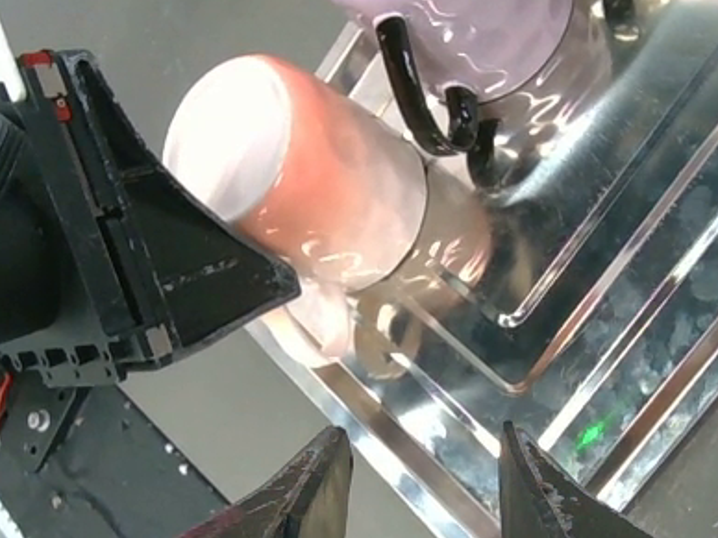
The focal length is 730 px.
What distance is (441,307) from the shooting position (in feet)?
1.101

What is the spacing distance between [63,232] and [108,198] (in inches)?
0.84

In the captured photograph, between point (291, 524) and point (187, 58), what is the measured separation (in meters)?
0.430

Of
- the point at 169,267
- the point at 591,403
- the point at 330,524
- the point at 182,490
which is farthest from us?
the point at 182,490

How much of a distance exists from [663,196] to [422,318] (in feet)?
0.392

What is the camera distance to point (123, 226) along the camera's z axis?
23.6cm

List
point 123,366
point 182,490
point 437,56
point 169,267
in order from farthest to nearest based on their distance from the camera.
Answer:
1. point 182,490
2. point 437,56
3. point 169,267
4. point 123,366

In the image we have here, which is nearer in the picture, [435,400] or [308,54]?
[435,400]

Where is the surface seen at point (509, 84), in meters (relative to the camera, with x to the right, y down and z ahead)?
(0.068, -0.083, 0.329)

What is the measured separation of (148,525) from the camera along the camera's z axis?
407 millimetres

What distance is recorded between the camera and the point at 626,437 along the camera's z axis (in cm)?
27.4

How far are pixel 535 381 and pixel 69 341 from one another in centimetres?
18.0

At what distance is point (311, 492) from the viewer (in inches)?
4.05

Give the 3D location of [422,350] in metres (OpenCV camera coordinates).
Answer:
(0.030, 0.038, 0.336)

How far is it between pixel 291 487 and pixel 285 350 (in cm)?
24.4

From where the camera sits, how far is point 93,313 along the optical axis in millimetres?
221

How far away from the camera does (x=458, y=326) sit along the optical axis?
1.078 ft

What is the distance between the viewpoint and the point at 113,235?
0.233 metres

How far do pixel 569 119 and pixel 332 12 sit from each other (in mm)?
161

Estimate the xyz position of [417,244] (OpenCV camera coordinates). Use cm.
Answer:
(2.8, -1.1, 35.0)

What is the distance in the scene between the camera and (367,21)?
29.9cm

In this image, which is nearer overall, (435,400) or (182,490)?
(435,400)

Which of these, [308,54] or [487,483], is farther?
[308,54]
